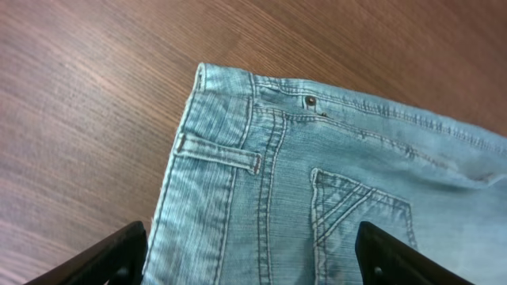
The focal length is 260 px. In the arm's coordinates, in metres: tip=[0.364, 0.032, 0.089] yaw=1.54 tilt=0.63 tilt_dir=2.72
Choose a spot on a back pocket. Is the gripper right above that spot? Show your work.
Back pocket: pixel (349, 203)
Spot straight below the gripper: (215, 203)
Gap right in the picture ≈ 0.097 m
Gap up in the picture ≈ 0.001 m
Picture right, in the arm's axes = (cos(yaw), sin(yaw)) = (cos(1.54), sin(1.54)) = (0.031, 1.000)
Picture up, in the arm's axes = (-sin(yaw), cos(yaw)) = (-1.000, 0.031)
Move = gap right × picture right + gap up × picture up = 0.097 × (0.031, 1.000) + 0.001 × (-1.000, 0.031) = (0.002, 0.097) m
Target = tip + move = (0.364, 0.032) + (0.002, 0.097) = (0.366, 0.129) m
Distance to move = √(0.002² + 0.097²) = 0.097 m
Lined up (within 0.02 m)? 0.097 ≥ 0.02, so no
